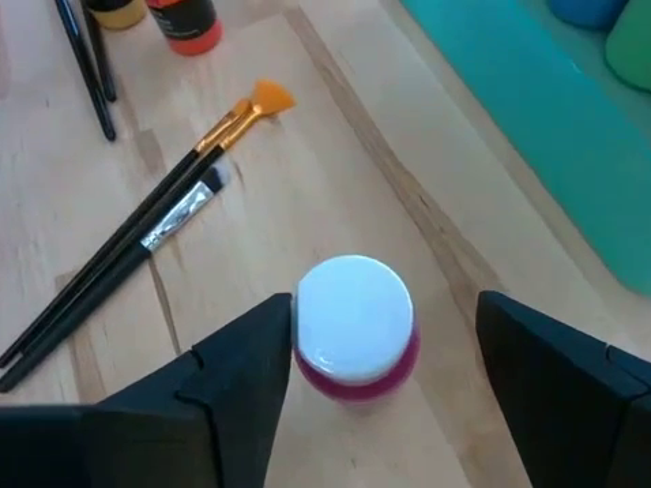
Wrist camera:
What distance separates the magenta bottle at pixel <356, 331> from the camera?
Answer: The camera is 9.0cm from the magenta bottle at pixel <356, 331>.
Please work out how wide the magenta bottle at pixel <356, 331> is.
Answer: Around 2.6cm, I'd say.
